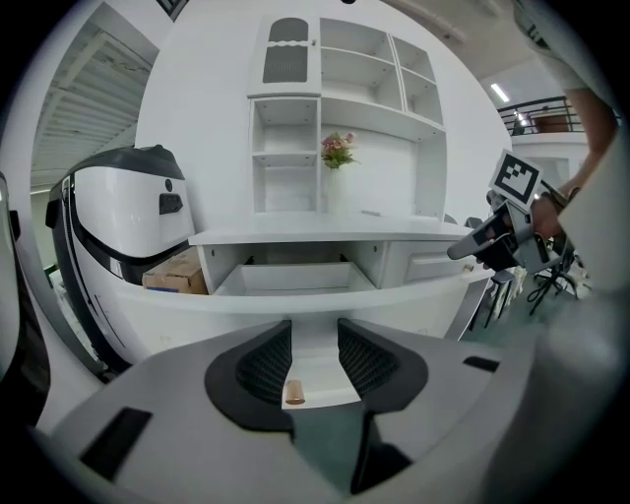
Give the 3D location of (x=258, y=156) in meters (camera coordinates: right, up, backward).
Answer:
(-0.221, 0.377, -0.507)

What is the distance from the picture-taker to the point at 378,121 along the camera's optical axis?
0.584 m

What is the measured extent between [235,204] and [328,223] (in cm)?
67.0

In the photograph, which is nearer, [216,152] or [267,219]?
[267,219]

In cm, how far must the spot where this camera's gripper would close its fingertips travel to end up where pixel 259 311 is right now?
5.2

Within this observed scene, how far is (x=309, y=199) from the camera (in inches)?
31.37

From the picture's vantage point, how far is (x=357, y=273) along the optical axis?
1.225 ft

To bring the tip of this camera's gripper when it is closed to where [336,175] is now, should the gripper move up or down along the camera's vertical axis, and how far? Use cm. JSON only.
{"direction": "up", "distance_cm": 39.8}

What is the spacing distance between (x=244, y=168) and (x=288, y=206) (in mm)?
329

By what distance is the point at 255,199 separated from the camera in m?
0.577

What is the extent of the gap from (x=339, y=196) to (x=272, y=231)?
0.498 meters

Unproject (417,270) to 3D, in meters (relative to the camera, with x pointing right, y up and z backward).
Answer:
(0.242, -0.044, -0.307)

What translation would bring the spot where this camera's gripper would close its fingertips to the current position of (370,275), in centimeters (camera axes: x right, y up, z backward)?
(13.0, -0.5, -24.2)

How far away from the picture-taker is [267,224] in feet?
1.116

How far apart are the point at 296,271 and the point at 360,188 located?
671 mm

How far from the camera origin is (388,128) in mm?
638

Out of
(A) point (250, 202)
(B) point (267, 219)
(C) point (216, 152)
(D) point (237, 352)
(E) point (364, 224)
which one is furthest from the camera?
(C) point (216, 152)

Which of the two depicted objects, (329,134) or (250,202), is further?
(329,134)

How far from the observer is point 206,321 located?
0.356ft

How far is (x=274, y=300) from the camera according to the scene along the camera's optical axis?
11.7 cm

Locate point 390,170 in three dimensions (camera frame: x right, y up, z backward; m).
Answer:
(0.463, 0.495, -0.788)

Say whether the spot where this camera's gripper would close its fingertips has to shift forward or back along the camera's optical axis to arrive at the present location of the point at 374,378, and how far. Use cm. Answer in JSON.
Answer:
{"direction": "back", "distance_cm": 4.4}

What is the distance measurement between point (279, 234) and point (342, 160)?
0.531m

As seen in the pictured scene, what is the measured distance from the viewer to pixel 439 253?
302mm

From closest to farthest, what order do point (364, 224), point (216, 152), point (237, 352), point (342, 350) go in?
point (237, 352) → point (342, 350) → point (364, 224) → point (216, 152)

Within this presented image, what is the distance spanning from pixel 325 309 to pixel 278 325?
0.038 metres

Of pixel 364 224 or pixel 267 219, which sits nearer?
pixel 364 224
